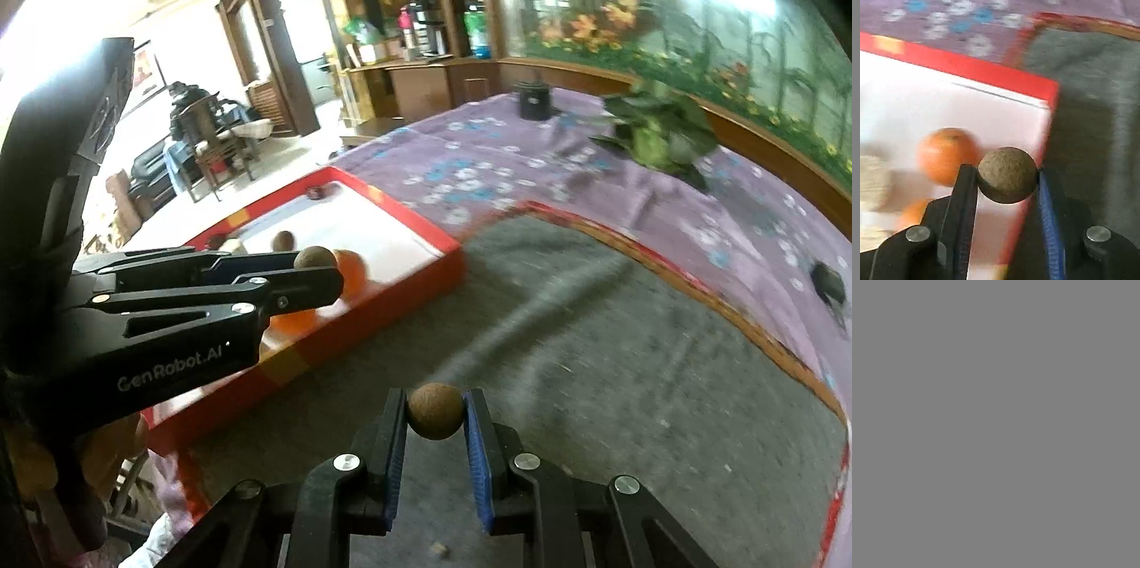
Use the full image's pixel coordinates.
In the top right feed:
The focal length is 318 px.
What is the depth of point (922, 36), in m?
0.28
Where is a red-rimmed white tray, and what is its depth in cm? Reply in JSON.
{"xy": [927, 52], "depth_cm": 22.9}
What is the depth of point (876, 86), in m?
0.23
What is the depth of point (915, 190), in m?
0.18
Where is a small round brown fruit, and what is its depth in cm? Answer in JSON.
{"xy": [1008, 182], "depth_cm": 11.1}
